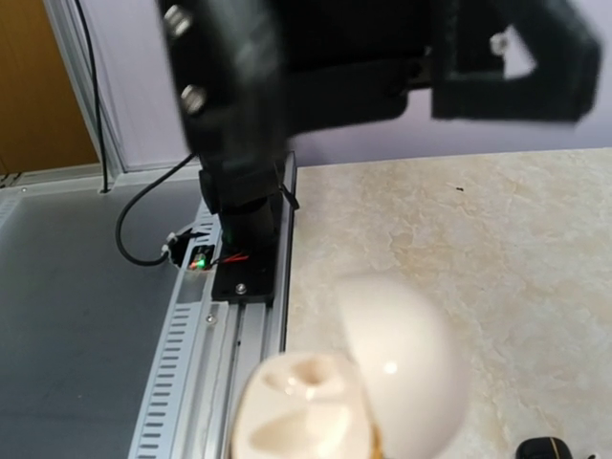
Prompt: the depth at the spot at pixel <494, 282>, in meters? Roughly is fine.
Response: 0.50 m.

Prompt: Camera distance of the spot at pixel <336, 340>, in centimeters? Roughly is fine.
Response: 47 cm.

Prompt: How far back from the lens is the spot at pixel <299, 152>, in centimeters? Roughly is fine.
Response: 77 cm.

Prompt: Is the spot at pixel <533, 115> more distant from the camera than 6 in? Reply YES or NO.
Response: NO.

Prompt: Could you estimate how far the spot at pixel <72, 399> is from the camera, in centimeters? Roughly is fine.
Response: 44 cm.

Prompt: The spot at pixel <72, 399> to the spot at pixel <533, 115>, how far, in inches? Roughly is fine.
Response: 19 in.

